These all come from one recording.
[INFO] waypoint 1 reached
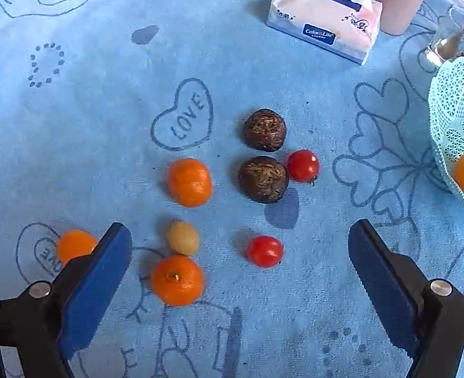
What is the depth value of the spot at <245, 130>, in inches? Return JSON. {"estimate_in": 10.9}
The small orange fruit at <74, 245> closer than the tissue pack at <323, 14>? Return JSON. {"estimate": true}
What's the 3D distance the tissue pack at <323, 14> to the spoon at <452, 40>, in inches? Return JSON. {"estimate_in": 7.4}
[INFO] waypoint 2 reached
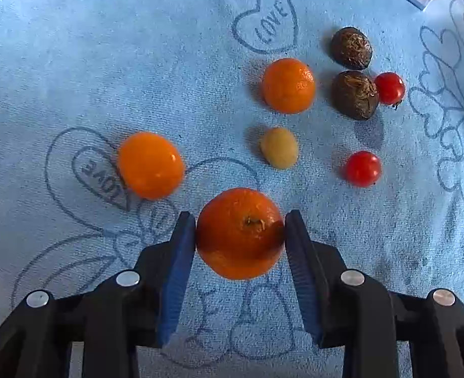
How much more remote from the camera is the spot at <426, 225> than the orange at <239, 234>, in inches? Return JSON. {"estimate_in": 4.3}
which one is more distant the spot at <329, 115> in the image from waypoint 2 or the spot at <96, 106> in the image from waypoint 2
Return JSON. {"estimate": "spot at <329, 115> in the image from waypoint 2"}
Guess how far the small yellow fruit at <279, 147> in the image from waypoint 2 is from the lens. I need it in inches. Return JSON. {"estimate_in": 7.8}
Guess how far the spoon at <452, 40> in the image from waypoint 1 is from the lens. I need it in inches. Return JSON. {"estimate_in": 11.6}
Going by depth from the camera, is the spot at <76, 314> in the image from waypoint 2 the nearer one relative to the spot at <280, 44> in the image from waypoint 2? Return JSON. {"estimate": true}
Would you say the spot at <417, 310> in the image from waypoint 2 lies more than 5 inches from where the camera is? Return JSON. {"estimate": false}
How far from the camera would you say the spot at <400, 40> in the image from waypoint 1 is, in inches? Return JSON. {"estimate_in": 13.7}
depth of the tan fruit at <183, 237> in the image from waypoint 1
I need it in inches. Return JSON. {"estimate_in": 9.3}
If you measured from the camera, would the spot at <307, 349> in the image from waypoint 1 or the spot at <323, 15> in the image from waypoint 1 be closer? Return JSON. {"estimate": "spot at <307, 349> in the image from waypoint 1"}
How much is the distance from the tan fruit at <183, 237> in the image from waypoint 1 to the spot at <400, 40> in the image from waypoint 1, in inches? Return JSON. {"estimate_in": 14.9}
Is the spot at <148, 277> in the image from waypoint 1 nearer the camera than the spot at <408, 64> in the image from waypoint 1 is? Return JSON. {"estimate": true}
